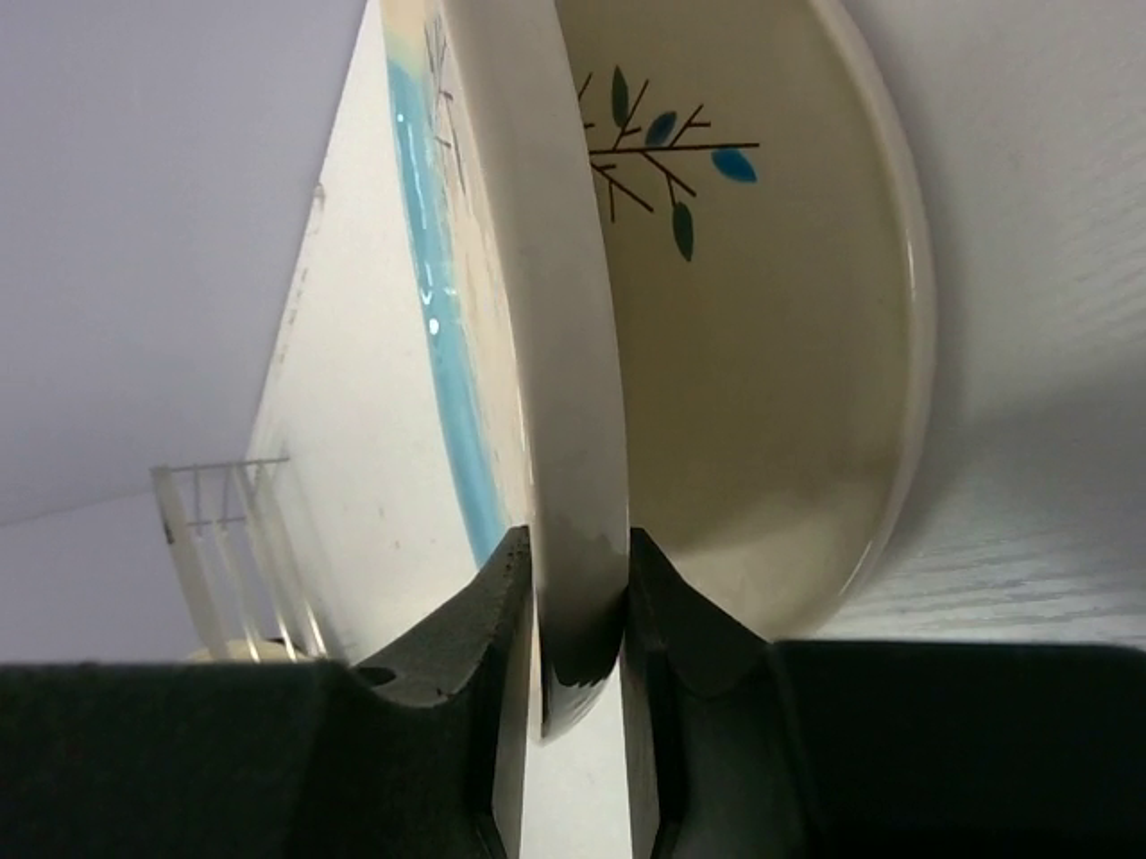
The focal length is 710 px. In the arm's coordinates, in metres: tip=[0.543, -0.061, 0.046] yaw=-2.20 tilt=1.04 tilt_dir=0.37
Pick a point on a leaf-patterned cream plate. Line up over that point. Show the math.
Leaf-patterned cream plate: pixel (770, 358)
Spot straight below the gripper: (724, 490)
Error right in the picture ≈ 0.009 m
Error up in the picture ≈ 0.035 m
Picture right, in the arm's axes = (cos(yaw), sin(yaw)) = (cos(-2.20), sin(-2.20)) = (-0.589, -0.808)
Picture up, in the arm's axes = (-sin(yaw), cos(yaw)) = (0.808, -0.589)
Move = error right · picture right + error up · picture up = 0.009 · (-0.589, -0.808) + 0.035 · (0.808, -0.589) = (0.023, -0.028) m
New position = tip + move = (0.543, -0.061) + (0.023, -0.028) = (0.566, -0.089) m
Distance to move = √(0.023² + (-0.028)²) = 0.036 m
Lined up before moving (within 0.02 m)? 0.036 ≥ 0.02, so no
